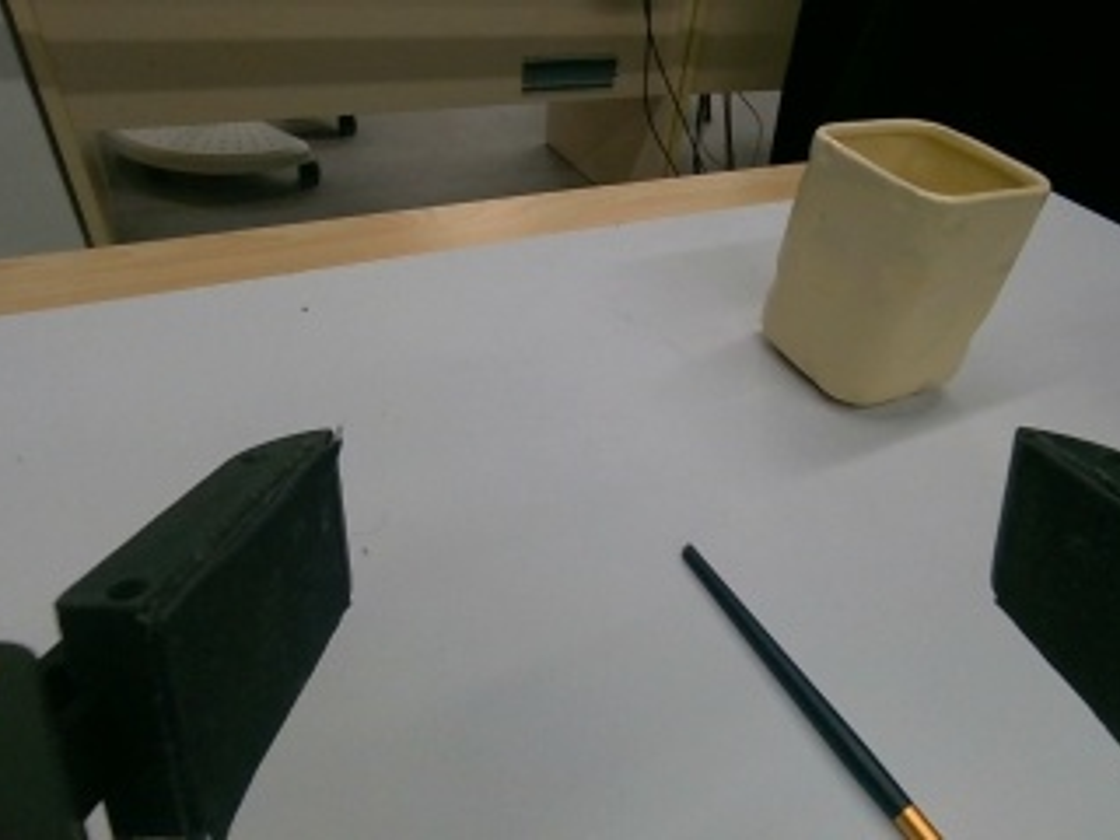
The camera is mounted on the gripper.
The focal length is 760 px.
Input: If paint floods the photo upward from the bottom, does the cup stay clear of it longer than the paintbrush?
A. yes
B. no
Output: A
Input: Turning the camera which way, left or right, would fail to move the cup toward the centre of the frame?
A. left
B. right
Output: A
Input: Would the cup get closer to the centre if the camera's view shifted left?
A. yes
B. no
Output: B
